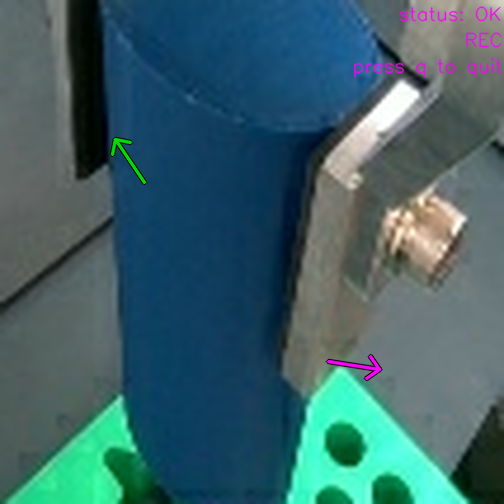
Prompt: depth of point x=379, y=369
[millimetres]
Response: 489

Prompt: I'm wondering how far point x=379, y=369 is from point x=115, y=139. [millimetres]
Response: 370

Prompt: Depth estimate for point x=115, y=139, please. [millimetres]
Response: 143

